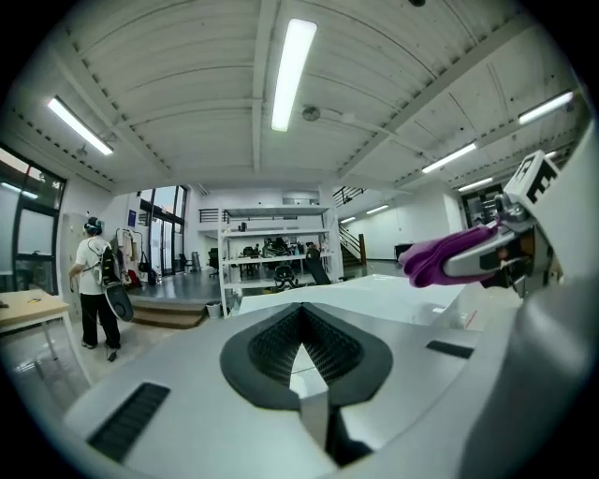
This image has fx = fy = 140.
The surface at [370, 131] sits 1.84 m from the camera.
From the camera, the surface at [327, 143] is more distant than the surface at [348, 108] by 0.75 m.
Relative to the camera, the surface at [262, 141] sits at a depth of 2.04 m.
